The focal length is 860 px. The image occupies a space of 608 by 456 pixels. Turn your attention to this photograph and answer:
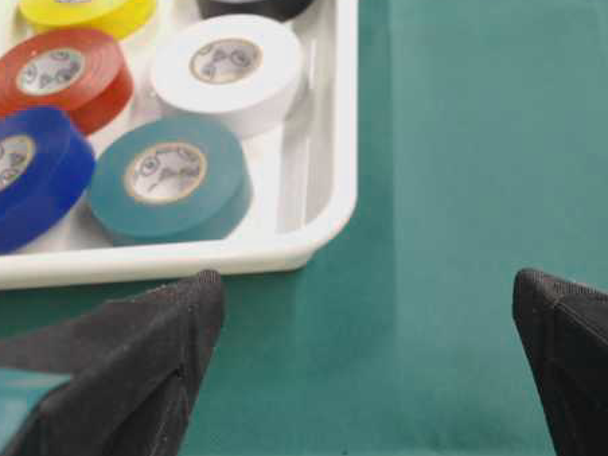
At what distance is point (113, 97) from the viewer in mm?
442

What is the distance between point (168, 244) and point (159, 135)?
6.2 centimetres

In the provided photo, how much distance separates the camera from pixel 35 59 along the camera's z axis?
1.511 ft

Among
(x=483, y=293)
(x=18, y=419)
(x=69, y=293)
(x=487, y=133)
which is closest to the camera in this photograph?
(x=18, y=419)

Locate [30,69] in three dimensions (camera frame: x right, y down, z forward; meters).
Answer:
(-0.144, -0.083, 0.458)

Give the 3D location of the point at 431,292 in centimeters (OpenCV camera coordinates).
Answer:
(5.2, 2.6, 34.7)

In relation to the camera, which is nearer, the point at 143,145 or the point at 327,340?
the point at 327,340

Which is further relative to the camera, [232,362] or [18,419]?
[232,362]

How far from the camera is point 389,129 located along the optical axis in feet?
1.361

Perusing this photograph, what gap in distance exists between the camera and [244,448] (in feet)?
1.029

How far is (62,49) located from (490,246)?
9.95 inches

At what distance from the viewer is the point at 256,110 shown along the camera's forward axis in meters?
0.412

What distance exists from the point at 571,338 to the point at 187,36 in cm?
35.9

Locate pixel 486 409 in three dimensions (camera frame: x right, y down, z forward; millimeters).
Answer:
(66, 66, 309)

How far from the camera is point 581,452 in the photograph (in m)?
0.128

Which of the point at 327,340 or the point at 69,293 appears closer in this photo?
the point at 327,340

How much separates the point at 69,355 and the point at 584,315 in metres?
0.073

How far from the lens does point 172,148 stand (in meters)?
0.398

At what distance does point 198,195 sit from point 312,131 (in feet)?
0.244

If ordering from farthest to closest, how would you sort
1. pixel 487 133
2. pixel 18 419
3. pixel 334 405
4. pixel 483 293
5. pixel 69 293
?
pixel 487 133, pixel 69 293, pixel 483 293, pixel 334 405, pixel 18 419

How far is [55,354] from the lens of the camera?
0.114 m

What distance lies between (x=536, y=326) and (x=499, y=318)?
0.628 ft

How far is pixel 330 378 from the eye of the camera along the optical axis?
0.327m
